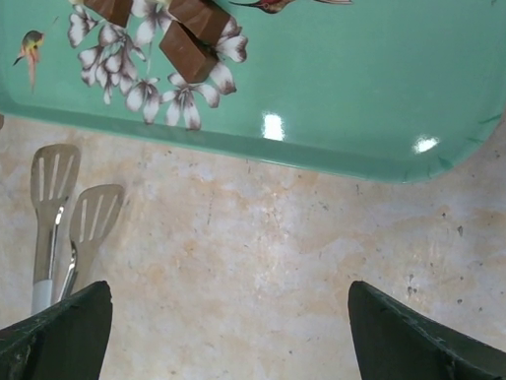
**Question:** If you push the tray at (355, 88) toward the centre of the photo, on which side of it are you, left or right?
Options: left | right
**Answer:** right

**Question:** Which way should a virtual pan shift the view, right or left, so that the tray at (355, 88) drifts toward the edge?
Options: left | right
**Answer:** left

